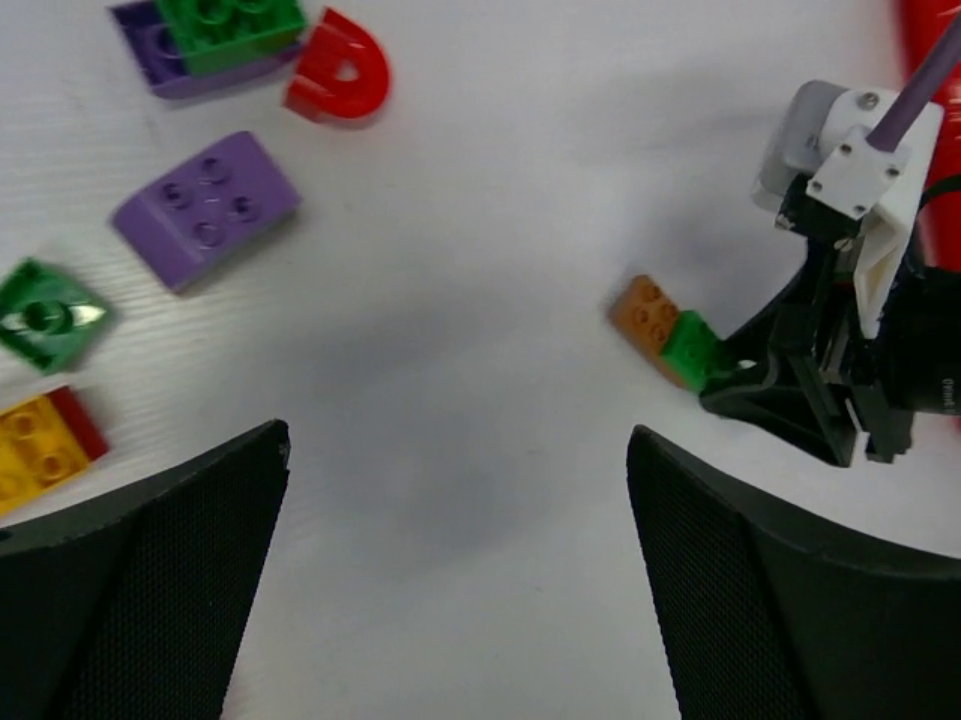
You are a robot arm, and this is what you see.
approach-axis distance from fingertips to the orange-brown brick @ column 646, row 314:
5.5 inches
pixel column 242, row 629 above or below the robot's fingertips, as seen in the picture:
below
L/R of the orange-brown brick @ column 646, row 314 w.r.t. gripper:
right
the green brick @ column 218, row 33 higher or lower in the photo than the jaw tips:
higher
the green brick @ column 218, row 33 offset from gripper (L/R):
3.6 inches to the left
